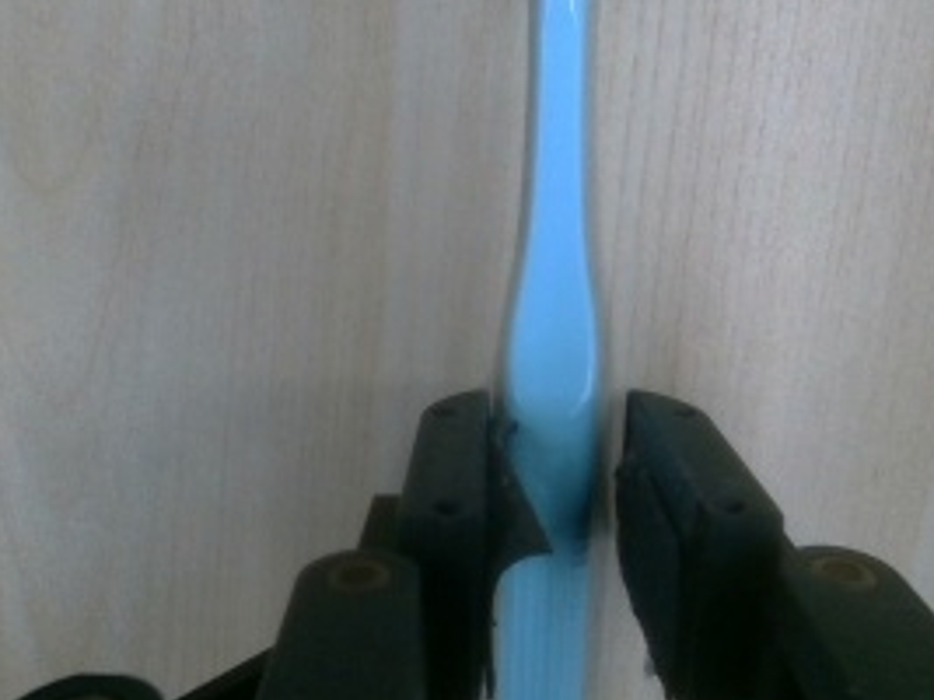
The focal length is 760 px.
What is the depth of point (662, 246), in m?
0.11
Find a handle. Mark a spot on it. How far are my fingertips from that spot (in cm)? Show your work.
Where the fingertips would meet: pixel (548, 446), depth: about 11.2 cm
Handle: pixel (550, 246), depth: about 10.7 cm
Ahead = object depth - fingertip depth = 10.7 - 11.2 = -0.5 cm
Right of the fingertips: about 0.0 cm
Down from the fingertips: about -2.8 cm
Total distance = sqrt(ahead^2 + right^2 + down^2) = sqrt((-0.5)^2 + 0.0^2 + (-2.8)^2) = 2.8 cm
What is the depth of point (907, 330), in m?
0.11
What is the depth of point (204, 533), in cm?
12.2
